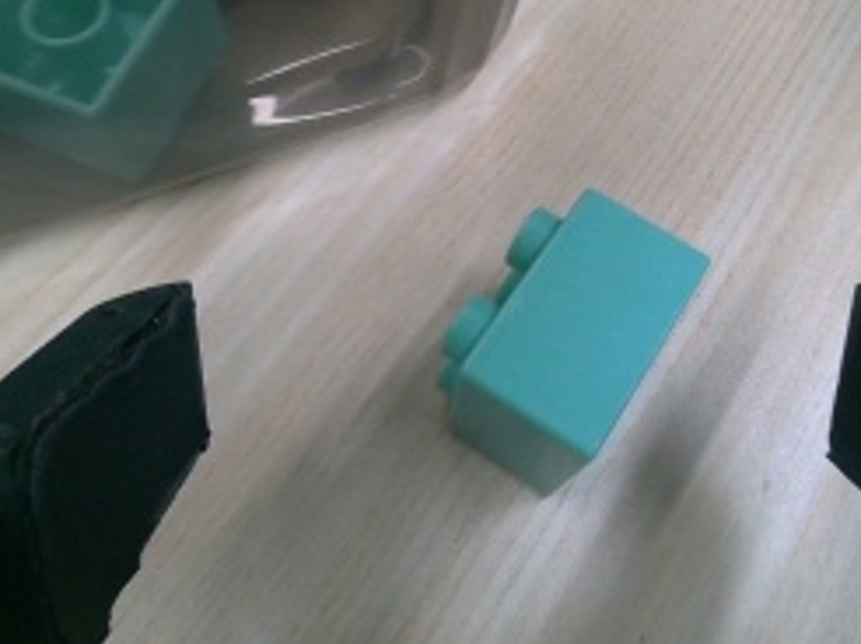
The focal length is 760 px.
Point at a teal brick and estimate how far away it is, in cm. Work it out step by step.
Location: (572, 337)
Edge pixels: (499, 298), (640, 383)
Size in the image = √((640 − 499)² + (383 − 298)²) = 165 px
Actual size ≈ 2.0 cm
Depth = focal length × actual size / size in the image = 760 × 2.0 / 165 = 9.2 cm
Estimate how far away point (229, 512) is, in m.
0.11
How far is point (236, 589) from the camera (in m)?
0.11
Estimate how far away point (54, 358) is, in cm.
7.3
